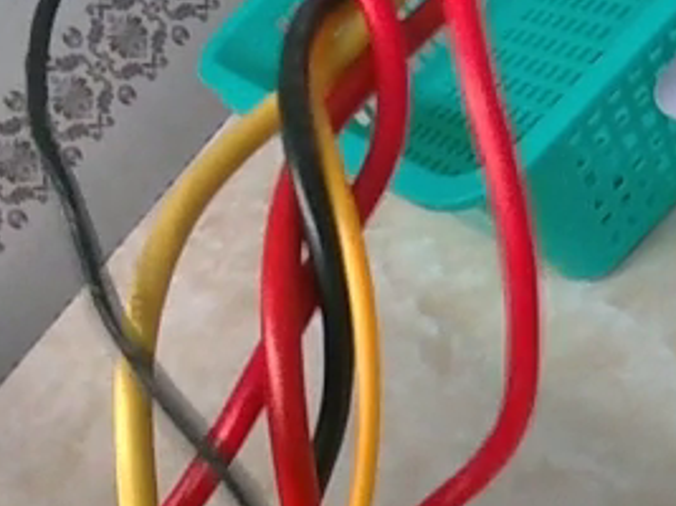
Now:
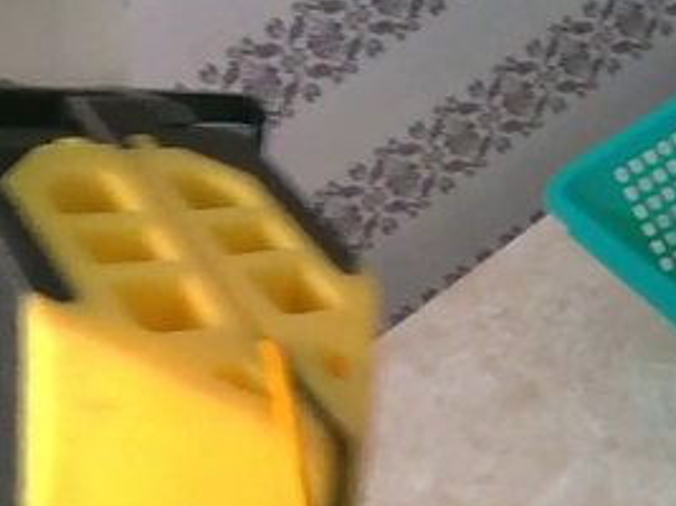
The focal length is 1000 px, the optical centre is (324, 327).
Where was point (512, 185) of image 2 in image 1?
hidden
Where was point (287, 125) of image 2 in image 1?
out of view
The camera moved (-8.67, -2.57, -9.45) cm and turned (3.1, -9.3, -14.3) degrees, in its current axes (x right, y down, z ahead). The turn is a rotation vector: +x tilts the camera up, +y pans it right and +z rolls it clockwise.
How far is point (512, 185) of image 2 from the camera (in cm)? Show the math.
Same point in image 1: hidden, so can't triangulate
Estimated depth: about 85.9 cm
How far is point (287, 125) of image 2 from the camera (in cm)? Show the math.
Same point in image 1: out of view, so can't triangulate
Estimated depth: about 76.9 cm
